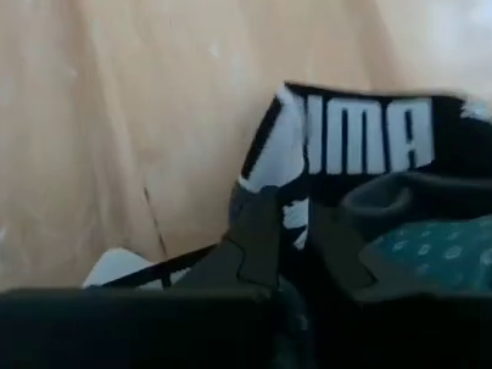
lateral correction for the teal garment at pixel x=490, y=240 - 4.6 cm right
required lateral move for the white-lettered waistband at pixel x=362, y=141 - right
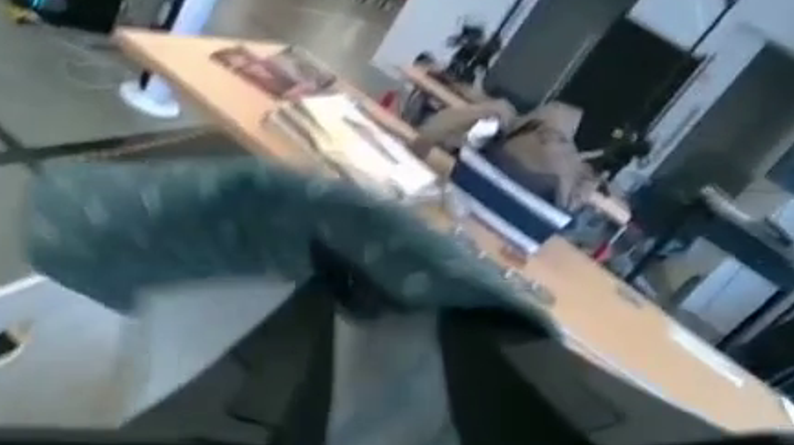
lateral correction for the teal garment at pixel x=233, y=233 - 2.9 cm left
